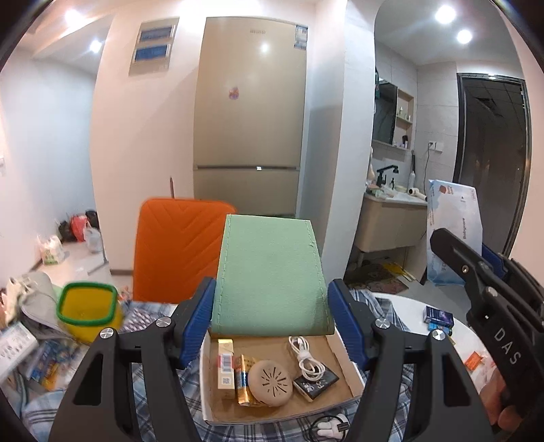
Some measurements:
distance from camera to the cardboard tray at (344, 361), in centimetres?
That's 29.6 cm.
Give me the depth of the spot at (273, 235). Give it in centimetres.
About 14.2 cm.
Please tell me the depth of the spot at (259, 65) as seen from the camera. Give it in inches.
Roughly 29.5 in.
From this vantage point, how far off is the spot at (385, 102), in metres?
I'd say 1.374 m.
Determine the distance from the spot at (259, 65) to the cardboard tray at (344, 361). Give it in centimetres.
The distance is about 109.2 cm.
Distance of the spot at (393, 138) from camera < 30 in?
no
